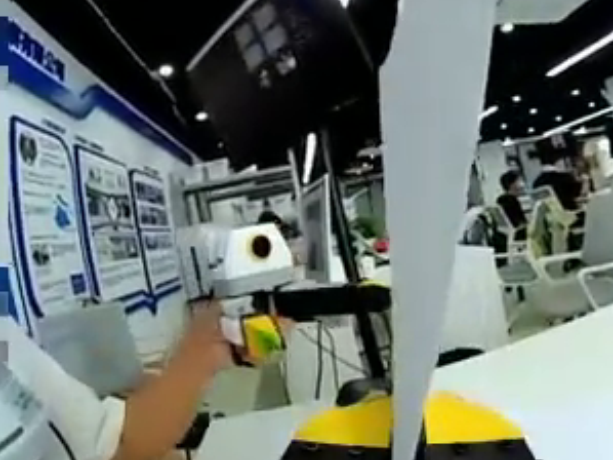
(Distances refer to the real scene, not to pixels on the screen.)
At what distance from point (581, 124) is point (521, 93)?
2.850 feet

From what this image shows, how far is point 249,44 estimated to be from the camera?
94.8cm

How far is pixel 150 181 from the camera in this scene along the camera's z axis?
4.117m

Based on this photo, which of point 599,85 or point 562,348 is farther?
point 599,85

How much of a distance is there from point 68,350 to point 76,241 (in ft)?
3.296

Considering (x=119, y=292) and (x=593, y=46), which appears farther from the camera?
(x=593, y=46)

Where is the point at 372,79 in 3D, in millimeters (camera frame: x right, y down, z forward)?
(116, -283, 770)

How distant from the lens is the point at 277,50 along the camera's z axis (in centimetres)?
89.4

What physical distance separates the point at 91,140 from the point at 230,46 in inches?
92.99

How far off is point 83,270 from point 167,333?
1399 mm

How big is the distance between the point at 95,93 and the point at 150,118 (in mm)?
1373

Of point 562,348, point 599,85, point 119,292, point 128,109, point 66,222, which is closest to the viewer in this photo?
point 562,348

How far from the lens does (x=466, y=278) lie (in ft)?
6.971

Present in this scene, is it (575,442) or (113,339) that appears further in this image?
(113,339)

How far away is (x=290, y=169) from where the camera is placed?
5.092 m

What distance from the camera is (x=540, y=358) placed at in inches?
23.89

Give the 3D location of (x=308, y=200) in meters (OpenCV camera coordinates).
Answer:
(0.005, -0.073, 1.065)

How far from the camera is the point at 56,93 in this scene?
234.6cm

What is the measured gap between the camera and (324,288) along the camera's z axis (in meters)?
0.406

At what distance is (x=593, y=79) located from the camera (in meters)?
4.337

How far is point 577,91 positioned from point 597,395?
5.311 metres

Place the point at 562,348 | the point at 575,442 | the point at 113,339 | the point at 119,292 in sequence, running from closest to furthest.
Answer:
the point at 575,442
the point at 562,348
the point at 113,339
the point at 119,292

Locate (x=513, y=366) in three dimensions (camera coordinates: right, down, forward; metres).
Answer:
(0.323, 0.228, 0.614)
